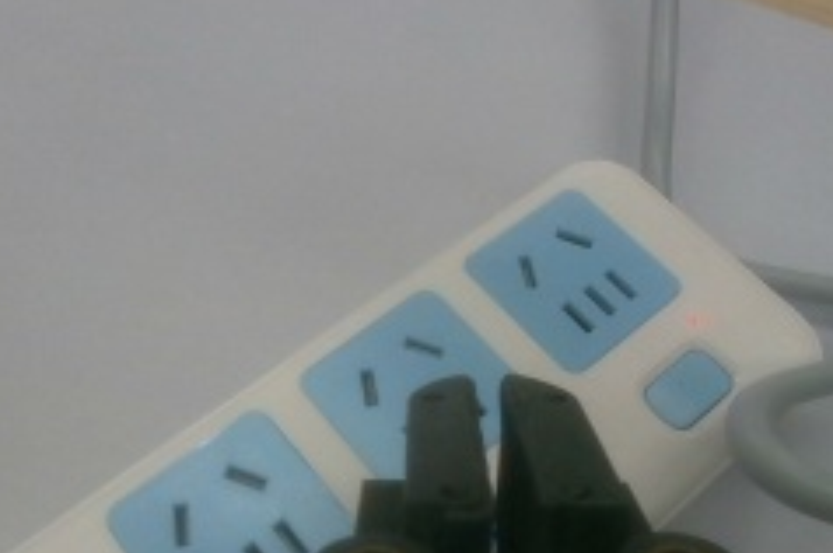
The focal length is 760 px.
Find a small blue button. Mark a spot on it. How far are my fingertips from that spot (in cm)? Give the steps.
Where the fingertips would meet: at (478, 432), depth: about 11.2 cm
Small blue button: at (691, 386), depth: about 14.8 cm
Forward = object depth - fingertip depth = 14.8 - 11.2 = 3.6 cm
Right of the fingertips: about 4.4 cm
Down from the fingertips: about -0.7 cm
Total distance = sqrt(forward^2 + right^2 + down^2) = sqrt(3.6^2 + 4.4^2 + (-0.7)^2) = 5.7 cm
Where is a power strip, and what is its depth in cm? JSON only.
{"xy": [586, 295], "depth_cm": 15.5}
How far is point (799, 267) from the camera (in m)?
0.197
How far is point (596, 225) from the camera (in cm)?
16.2
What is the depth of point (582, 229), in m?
0.162
